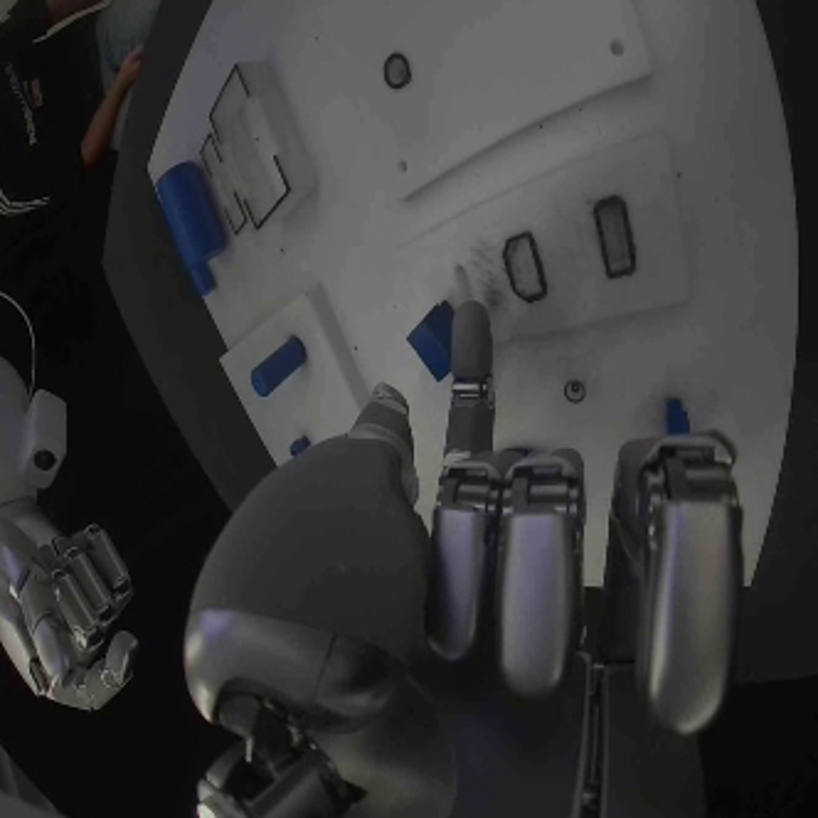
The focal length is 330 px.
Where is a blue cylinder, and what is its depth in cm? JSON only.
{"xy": [287, 356], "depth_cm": 19.6}
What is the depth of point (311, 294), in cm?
18.7
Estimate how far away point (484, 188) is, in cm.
12.4
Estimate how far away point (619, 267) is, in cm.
10.6
